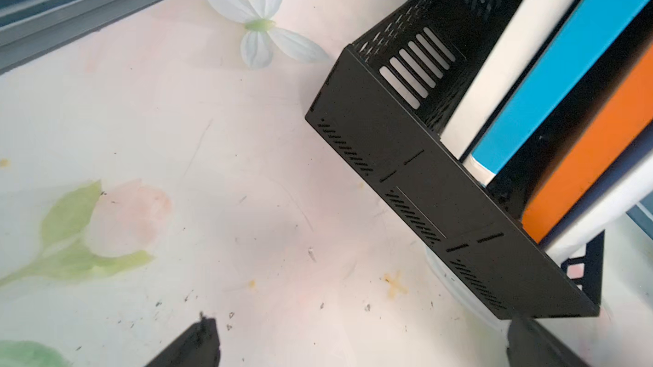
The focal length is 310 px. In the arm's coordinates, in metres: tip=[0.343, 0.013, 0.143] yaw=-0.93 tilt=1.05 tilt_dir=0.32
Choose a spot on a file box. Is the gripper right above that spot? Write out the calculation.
File box: pixel (398, 160)
Where the gripper would land: (260, 327)
Offset right in the picture ≈ 0.078 m
Offset up in the picture ≈ 0.108 m
Picture right, in the arm's axes = (cos(yaw), sin(yaw)) = (cos(-0.93), sin(-0.93)) = (0.598, -0.802)
Picture up, in the arm's axes = (-sin(yaw), cos(yaw)) = (0.802, 0.598)
Move = offset right × picture right + offset up × picture up = 0.078 × (0.598, -0.802) + 0.108 × (0.802, 0.598) = (0.133, 0.002) m
Goal = tip + move = (0.343, 0.013) + (0.133, 0.002) = (0.476, 0.015) m
Distance to move = √(0.133² + 0.002²) = 0.133 m
Lined up (within 0.02 m)? 0.133 ≥ 0.02, so no
